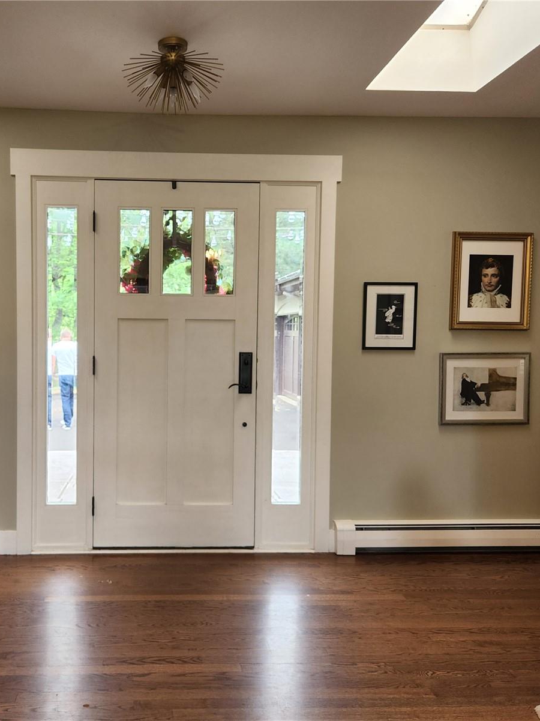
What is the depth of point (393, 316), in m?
3.558
